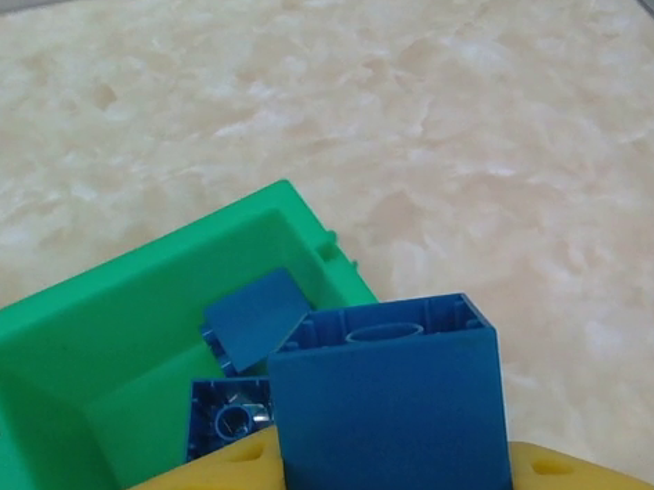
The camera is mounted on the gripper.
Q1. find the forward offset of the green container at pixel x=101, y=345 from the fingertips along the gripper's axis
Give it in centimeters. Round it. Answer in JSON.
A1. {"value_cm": 9}

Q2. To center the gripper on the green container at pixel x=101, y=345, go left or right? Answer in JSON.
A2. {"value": "left"}

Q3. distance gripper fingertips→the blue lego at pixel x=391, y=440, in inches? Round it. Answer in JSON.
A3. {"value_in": 1}

